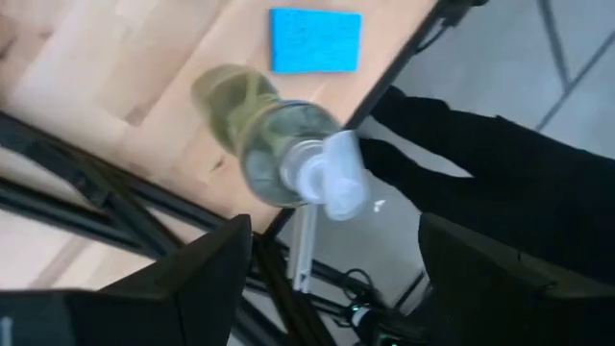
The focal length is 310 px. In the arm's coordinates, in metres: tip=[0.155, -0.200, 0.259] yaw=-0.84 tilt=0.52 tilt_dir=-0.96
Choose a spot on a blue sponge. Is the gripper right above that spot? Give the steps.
Blue sponge: at (314, 35)
Spot straight below the gripper: (265, 167)
Offset right in the picture: about 0.133 m
Offset up in the picture: about 0.067 m
Picture right, in the arm's axes = (cos(yaw), sin(yaw)) = (cos(-0.84), sin(-0.84)) = (0.667, -0.745)
Picture up, in the arm's axes = (-sin(yaw), cos(yaw)) = (0.745, 0.667)
Move = offset right * picture right + offset up * picture up = 0.133 * (0.667, -0.745) + 0.067 * (0.745, 0.667) = (0.139, -0.054) m
Target = tip + move = (0.155, -0.200) + (0.139, -0.054) = (0.294, -0.254) m
Length of the move = sqrt(0.139^2 + (-0.054)^2) = 0.149 m
Lined up (within 0.02 m)? 0.149 >= 0.02, so no
